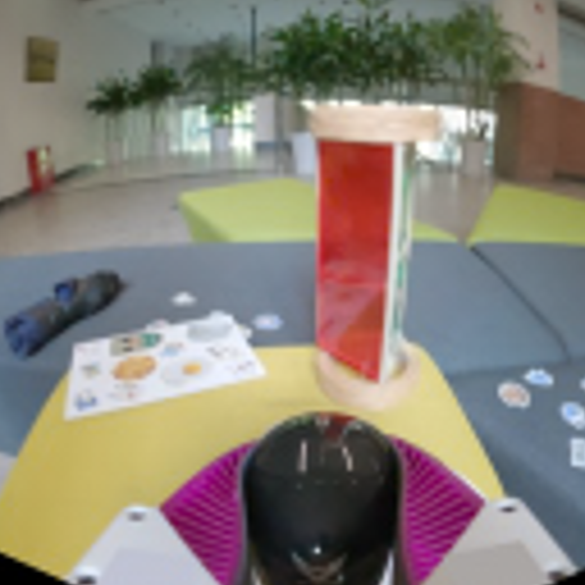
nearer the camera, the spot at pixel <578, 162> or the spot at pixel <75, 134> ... The spot at pixel <578, 162>
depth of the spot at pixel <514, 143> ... 4.02 m
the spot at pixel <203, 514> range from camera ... 0.10 m
